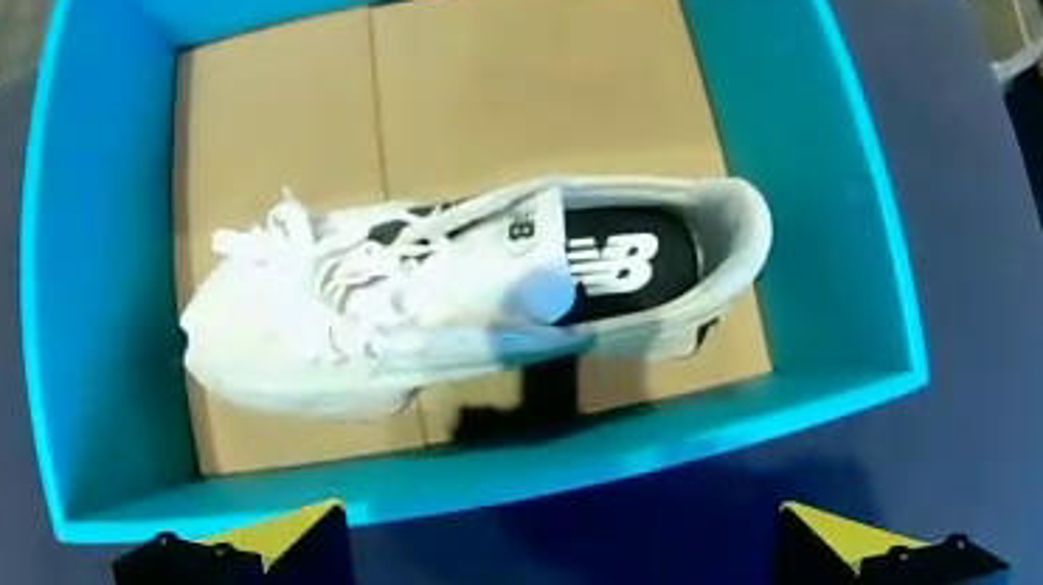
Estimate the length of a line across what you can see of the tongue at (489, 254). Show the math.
Real size ≈ 4.2 cm
Opposite edges: (488, 217), (492, 321)
Apparent size = √((492 - 488)² + (321 - 217)²) = 104 px
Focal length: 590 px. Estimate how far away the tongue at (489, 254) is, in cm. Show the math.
Depth = focal length × real size / apparent size = 590 × 4.2 / 104 = 23.8 cm
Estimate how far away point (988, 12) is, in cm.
146.2
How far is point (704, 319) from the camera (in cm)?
25.2
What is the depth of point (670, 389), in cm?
33.9
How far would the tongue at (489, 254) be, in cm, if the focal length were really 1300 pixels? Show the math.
Depth = focal length × real size / apparent size = 1300 × 4.2 / 104 = 52.5 cm
